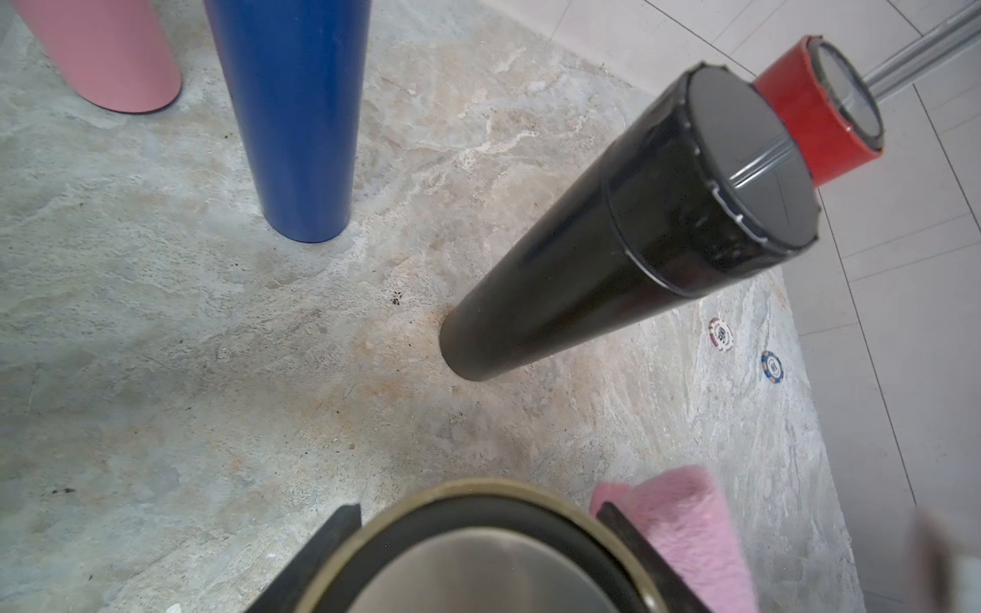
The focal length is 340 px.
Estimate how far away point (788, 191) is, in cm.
10.3
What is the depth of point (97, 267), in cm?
21.0
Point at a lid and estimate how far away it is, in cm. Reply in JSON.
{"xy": [737, 124], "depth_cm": 10.1}
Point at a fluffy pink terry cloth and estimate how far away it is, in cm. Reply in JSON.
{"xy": [703, 543], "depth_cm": 13.5}
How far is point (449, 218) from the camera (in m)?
0.317
